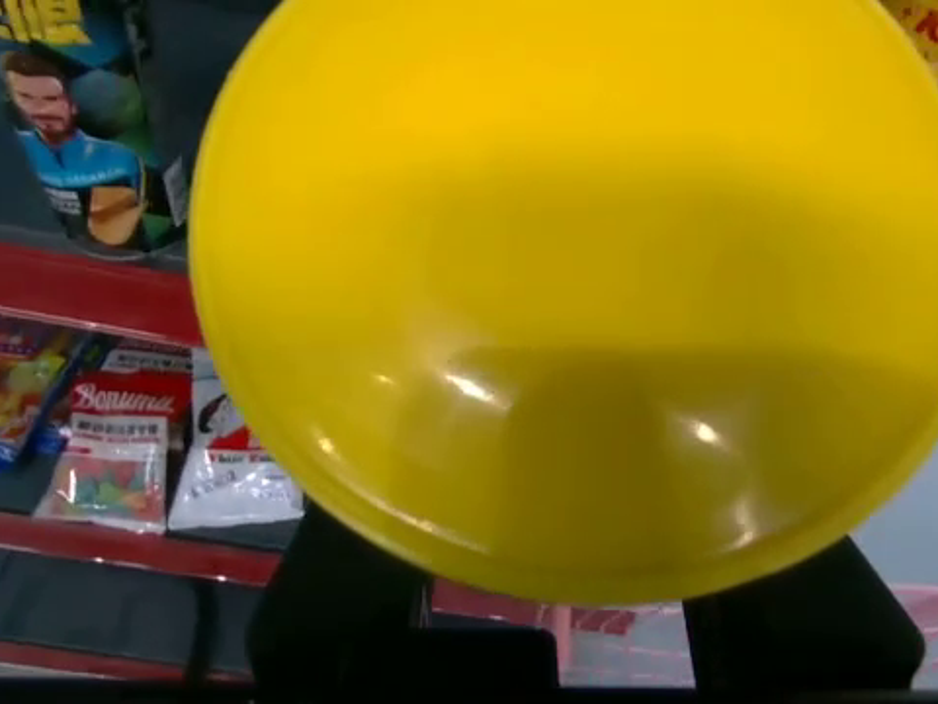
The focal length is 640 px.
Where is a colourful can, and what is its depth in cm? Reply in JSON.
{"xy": [67, 47], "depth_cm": 25.6}
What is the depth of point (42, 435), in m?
0.664
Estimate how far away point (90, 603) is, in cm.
94.3
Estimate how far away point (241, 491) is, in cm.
64.6
